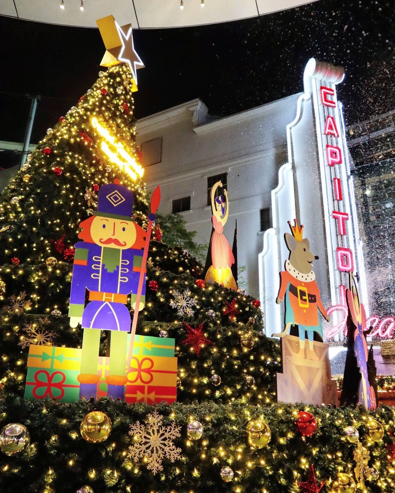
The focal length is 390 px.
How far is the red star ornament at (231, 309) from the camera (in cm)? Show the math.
Edges: (236, 299), (223, 315)
True span ≈ 32.3 cm
Span in pixels = sqrt((236 - 223)^2 + (315 - 299)^2) = 21 px
Depth = focal length * true span / span in pixels = 390 * 32.3 / 21 = 599.9 cm
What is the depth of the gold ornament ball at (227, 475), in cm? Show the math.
Edges: (227, 466), (227, 482)
True span ≈ 12.3 cm
Span in pixels = 482 - 466 = 16 px
Depth = focal length * true span / span in pixels = 390 * 12.3 / 16 = 299.8 cm
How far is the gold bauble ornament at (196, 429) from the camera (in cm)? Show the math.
Edges: (195, 420), (195, 440)
True span ≈ 15.3 cm
Span in pixels = 440 - 420 = 20 px
Depth = focal length * true span / span in pixels = 390 * 15.3 / 20 = 298.4 cm
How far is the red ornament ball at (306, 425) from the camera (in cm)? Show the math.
Edges: (306, 411), (306, 437)
True span ≈ 21.9 cm
Span in pixels = 437 - 411 = 26 px
Depth = focal length * true span / span in pixels = 390 * 21.9 / 26 = 328.5 cm
